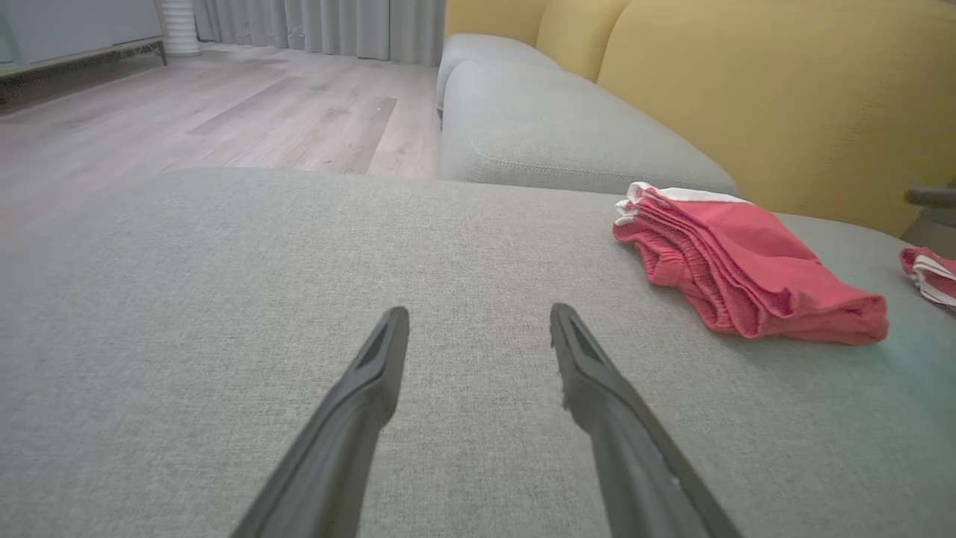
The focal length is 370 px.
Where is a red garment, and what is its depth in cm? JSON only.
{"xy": [721, 252], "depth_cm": 25.5}
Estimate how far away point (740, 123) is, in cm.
76.0
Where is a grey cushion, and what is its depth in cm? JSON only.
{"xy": [194, 305], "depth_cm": 22.1}
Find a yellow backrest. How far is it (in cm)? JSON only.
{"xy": [804, 87], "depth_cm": 62.4}
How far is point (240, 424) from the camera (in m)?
0.169
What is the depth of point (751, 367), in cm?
23.1
